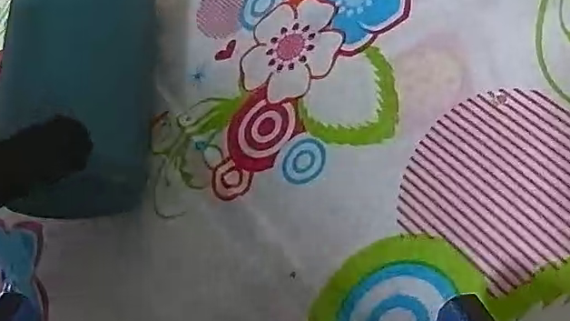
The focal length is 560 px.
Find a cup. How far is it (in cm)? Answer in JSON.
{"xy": [80, 83], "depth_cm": 20.1}
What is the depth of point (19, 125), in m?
0.196
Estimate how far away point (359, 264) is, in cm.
16.2
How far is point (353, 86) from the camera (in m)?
0.184
